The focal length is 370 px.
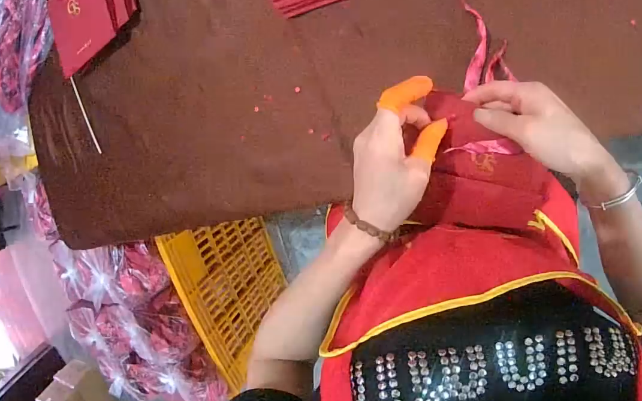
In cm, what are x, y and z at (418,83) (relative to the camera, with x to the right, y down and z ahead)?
(7.3, -9.2, 27.0)

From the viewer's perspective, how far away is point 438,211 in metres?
0.342

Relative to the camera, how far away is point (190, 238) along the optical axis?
2.470 ft

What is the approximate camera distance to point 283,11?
0.345 m

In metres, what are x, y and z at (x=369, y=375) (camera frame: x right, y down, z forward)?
(0.023, 0.098, 0.190)

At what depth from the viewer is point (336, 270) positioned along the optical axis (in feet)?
1.006

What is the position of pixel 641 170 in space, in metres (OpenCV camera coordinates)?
(0.808, -0.075, 0.680)

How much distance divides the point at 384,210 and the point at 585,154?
0.164 metres

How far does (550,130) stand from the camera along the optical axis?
235mm

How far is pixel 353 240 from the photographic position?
0.971 feet

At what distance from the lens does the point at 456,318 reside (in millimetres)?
201

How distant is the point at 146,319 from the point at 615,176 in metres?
0.750

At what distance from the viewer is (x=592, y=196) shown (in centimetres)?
23.7

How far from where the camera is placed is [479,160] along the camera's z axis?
31.6 cm
